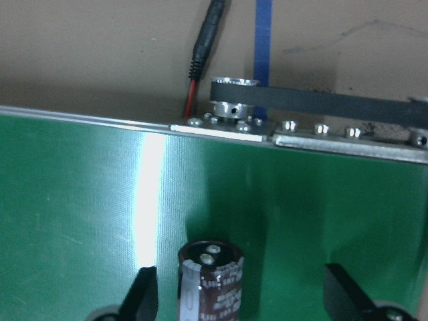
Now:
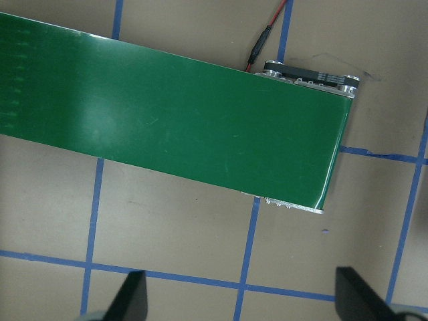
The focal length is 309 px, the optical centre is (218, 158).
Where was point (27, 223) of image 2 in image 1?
out of view
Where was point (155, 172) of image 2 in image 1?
hidden
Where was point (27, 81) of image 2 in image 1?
out of view
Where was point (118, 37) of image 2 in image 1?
out of view
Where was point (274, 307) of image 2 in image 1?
out of view
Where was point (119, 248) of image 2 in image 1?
out of view
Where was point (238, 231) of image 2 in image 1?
out of view
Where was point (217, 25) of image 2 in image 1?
[117, 11]
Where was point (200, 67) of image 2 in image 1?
[47, 129]
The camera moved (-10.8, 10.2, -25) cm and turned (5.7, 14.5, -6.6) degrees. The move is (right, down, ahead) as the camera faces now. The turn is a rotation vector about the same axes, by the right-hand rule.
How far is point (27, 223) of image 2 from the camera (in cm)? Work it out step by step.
Same point in image 1: out of view, so can't triangulate
Depth ~ 47.5 cm
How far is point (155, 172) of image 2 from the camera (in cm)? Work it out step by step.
Same point in image 1: hidden, so can't triangulate
Depth ~ 47.0 cm
